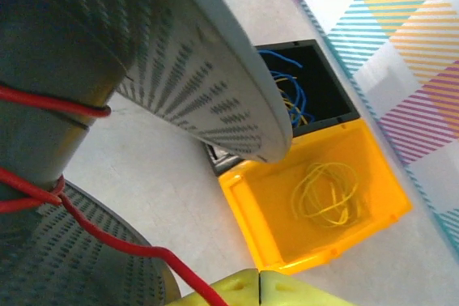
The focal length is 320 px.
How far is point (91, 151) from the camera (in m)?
0.33
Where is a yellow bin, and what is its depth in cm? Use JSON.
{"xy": [286, 244], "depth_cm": 36.2}
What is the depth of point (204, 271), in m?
0.33
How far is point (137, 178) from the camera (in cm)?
33.8
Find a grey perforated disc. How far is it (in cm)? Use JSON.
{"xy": [223, 73], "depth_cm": 6.4}
